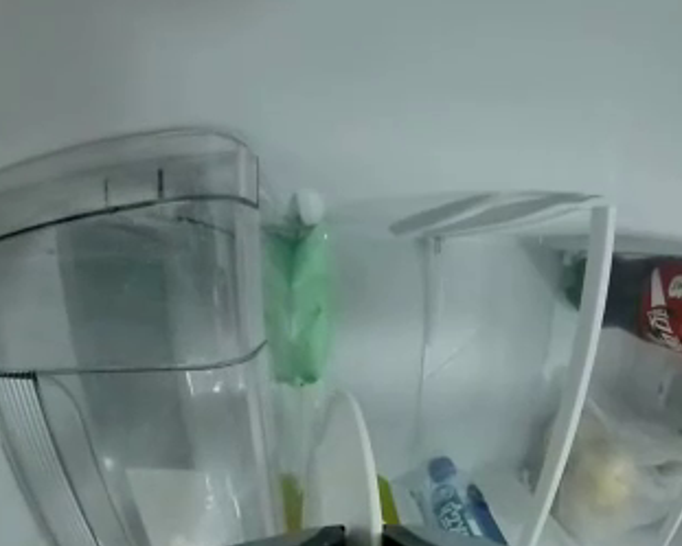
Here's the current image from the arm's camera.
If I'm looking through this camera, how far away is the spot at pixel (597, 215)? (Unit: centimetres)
It's about 14.5 cm away.
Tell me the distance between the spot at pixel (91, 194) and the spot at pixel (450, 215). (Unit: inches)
8.8 in or so.
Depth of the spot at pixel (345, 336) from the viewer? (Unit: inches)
That's 16.4 in.
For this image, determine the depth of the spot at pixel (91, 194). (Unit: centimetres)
Depth: 9.3 cm.
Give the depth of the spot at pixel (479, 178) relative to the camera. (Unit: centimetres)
Maybe 15.4 cm.
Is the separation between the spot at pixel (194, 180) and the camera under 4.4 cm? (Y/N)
N
